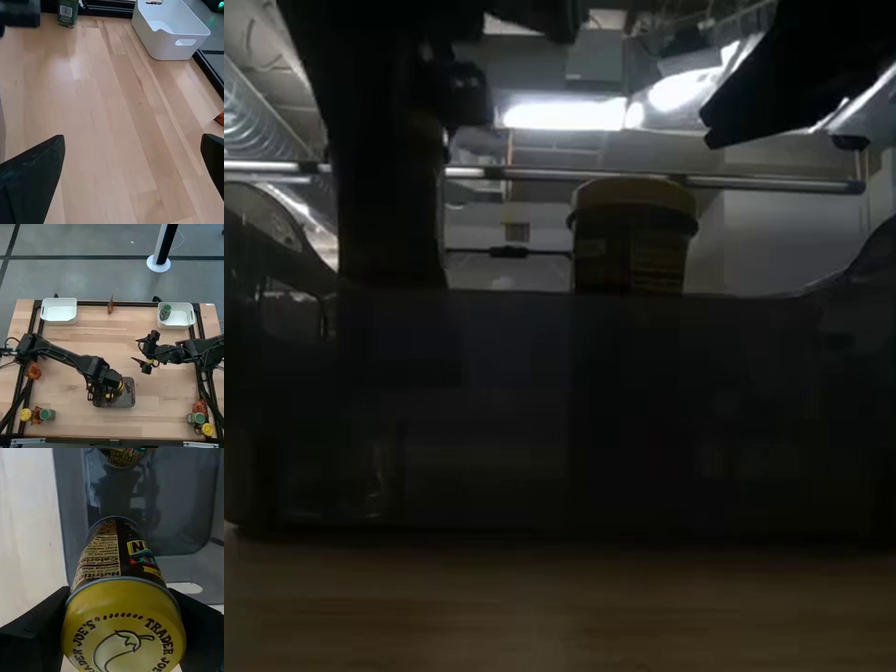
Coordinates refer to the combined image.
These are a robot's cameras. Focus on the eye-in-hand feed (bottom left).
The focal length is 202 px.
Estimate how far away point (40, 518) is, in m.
0.203
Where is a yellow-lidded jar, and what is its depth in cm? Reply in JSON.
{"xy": [121, 616], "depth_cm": 6.8}
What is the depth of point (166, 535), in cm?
19.9
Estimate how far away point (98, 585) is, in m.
0.075
